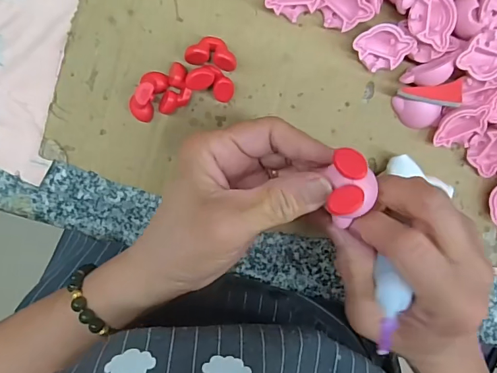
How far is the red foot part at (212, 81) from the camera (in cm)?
26.0
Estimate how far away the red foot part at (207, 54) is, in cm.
25.9
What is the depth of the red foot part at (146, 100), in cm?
25.8
